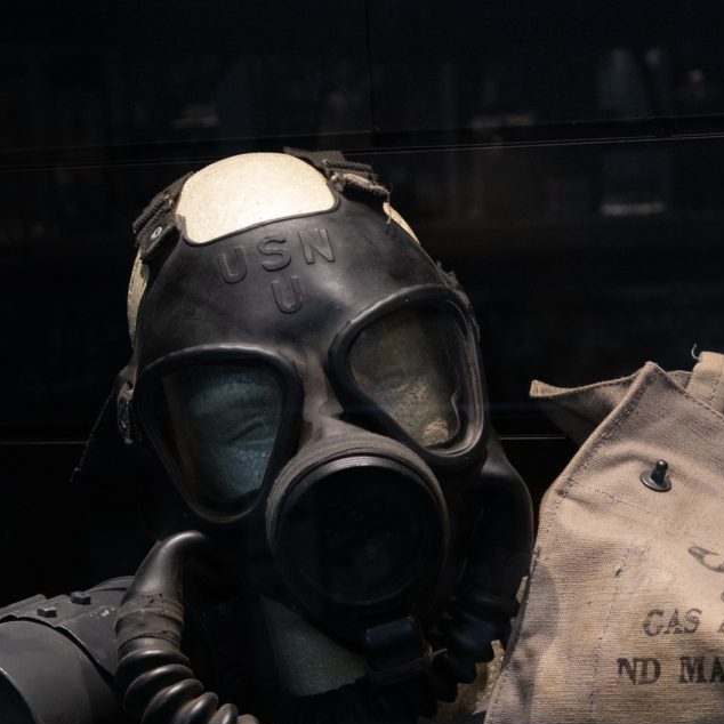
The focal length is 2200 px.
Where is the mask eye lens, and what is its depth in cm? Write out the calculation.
Location: (217, 431)
Opposite edges: (216, 364), (220, 513)
Size in the image = √((220 − 216)² + (513 − 364)²) = 149 px
True size ≈ 7.4 cm
Depth = focal length × true size ÷ size in the image = 2200 × 7.4 ÷ 149 = 109.3 cm
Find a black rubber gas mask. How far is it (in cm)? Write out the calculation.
Location: (319, 404)
Opposite edges: (208, 170), (429, 654)
Size in the image = √((429 − 208)² + (654 − 170)²) = 532 px
True size ≈ 26.5 cm
Depth = focal length × true size ÷ size in the image = 2200 × 26.5 ÷ 532 = 109.6 cm
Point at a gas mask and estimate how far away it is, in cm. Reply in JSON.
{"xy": [270, 515], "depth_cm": 105.0}
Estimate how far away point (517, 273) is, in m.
1.302
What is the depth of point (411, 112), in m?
1.278
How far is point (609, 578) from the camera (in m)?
1.146
